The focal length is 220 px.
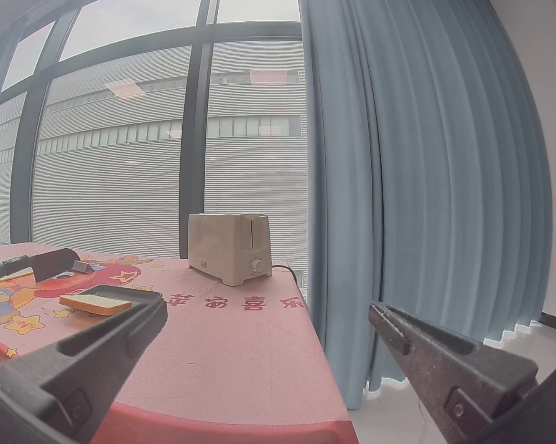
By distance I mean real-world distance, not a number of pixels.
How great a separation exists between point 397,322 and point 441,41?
139.7 cm

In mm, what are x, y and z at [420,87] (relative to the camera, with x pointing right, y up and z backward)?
(658, 593, -765)

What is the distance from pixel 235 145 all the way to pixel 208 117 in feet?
0.703

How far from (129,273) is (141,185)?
2.527ft

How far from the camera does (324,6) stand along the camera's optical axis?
691 mm

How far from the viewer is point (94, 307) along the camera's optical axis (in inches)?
9.31

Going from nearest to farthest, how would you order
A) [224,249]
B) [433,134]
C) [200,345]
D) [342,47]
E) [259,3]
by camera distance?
1. [200,345]
2. [224,249]
3. [342,47]
4. [433,134]
5. [259,3]

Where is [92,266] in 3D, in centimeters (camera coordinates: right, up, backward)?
(-50.9, -13.8, -48.2)

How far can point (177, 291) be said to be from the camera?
40.8cm

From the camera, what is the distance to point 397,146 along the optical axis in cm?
79.5

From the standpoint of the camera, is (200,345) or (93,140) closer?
(200,345)

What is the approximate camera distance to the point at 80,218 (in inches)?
41.69

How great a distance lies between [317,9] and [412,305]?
1422 mm

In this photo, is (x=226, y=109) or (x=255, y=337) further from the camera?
(x=226, y=109)

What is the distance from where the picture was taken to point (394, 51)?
743 mm

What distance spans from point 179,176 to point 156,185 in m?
0.145

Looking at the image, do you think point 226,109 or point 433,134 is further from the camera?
point 226,109

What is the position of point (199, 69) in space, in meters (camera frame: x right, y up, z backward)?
(-0.399, 0.765, -0.897)

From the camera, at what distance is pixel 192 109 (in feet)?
3.005

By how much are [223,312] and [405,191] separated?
82.0cm

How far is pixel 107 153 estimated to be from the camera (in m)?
1.032

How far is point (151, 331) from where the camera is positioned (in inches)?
3.27

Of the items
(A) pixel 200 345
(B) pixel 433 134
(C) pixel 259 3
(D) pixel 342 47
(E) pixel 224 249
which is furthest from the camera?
(C) pixel 259 3
